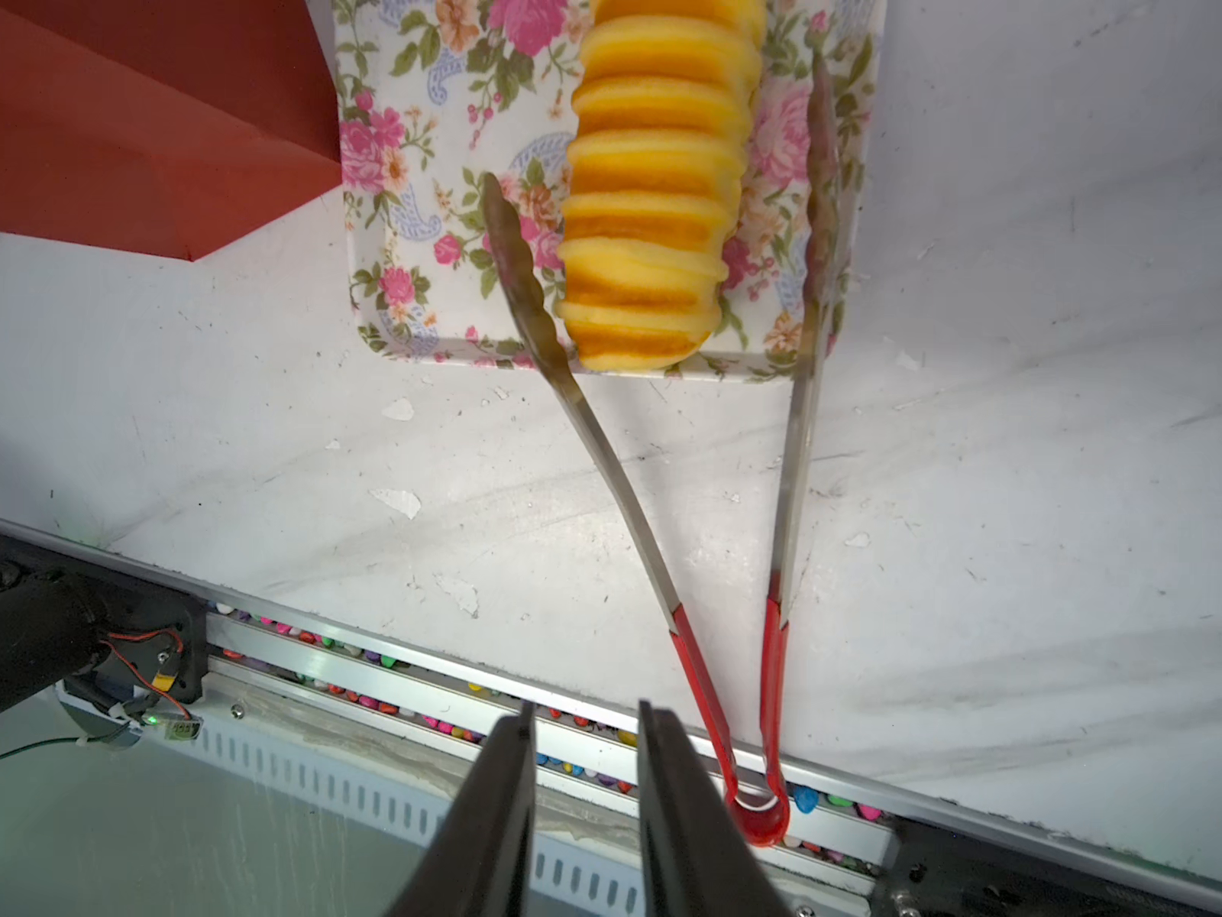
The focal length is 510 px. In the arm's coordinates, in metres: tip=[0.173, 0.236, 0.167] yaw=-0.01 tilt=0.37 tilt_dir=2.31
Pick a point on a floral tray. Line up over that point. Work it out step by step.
Floral tray: at (456, 74)
Spot straight below the gripper: (668, 499)
Gap right in the image ≈ -0.099 m
Gap up in the image ≈ 0.174 m
Image right, in the arm's axes = (cos(yaw), sin(yaw)) = (cos(-0.01), sin(-0.01)) = (1.000, -0.010)
Image up, in the arm's axes = (-sin(yaw), cos(yaw)) = (0.010, 1.000)
Move = gap right * image right + gap up * image up = -0.099 * (1.000, -0.010) + 0.174 * (0.010, 1.000) = (-0.097, 0.175) m
New position = tip + move = (0.173, 0.236) + (-0.097, 0.175) = (0.076, 0.411) m
Distance to move = sqrt((-0.097)^2 + 0.175^2) = 0.200 m
Already lined up (within 0.02 m)? 0.200 >= 0.02, so no
